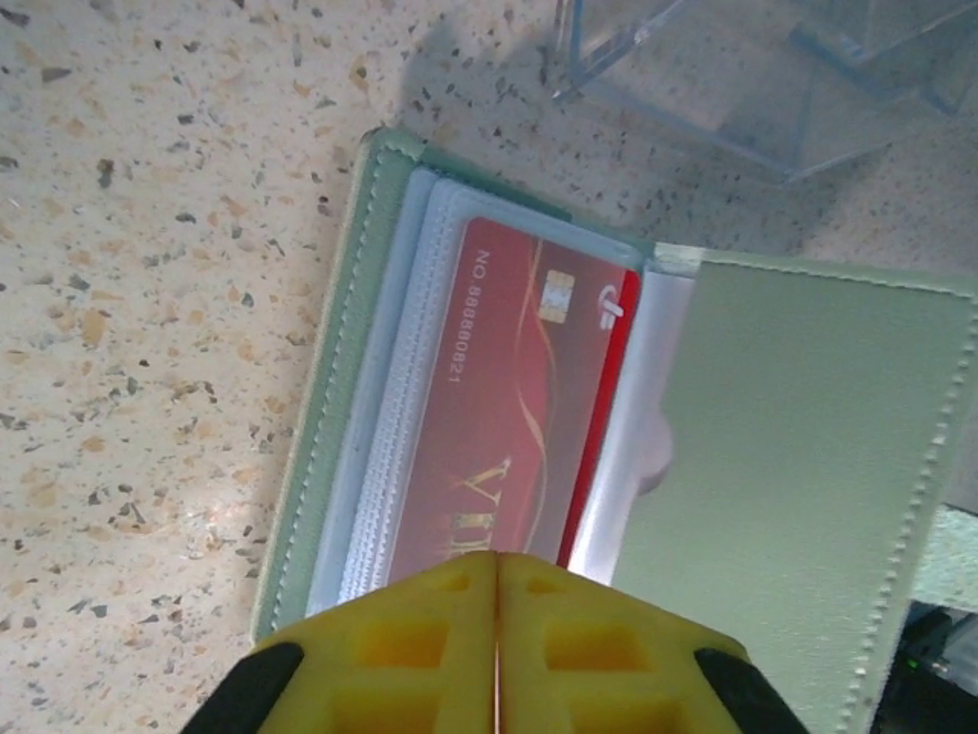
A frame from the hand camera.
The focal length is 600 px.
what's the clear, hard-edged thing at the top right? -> a clear plastic holder or container
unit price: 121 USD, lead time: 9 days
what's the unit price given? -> The unit price is 121 USD.
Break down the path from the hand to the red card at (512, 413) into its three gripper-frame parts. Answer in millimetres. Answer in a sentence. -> Expressed in the hand's own frame, the displacement to the red card at (512, 413) is 3 millimeters to the right, 3 millimeters up and 46 millimeters forward.
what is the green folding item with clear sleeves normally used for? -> storing and carrying cards
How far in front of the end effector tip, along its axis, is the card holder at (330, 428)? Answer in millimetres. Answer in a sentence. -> Counting only the direction the gripper points, the card holder at (330, 428) is ahead of the jaw tips by 29 millimeters.
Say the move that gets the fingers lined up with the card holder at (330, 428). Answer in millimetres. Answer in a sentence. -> In its own frame, the gripper should go toward the card holder at (330, 428) by 32 millimeters to the left and 10 millimeters up.
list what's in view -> An open green card wallet with a red card in a plastic sleeve, a clear plastic item, a speckled countertop and yellow gripper fingers.
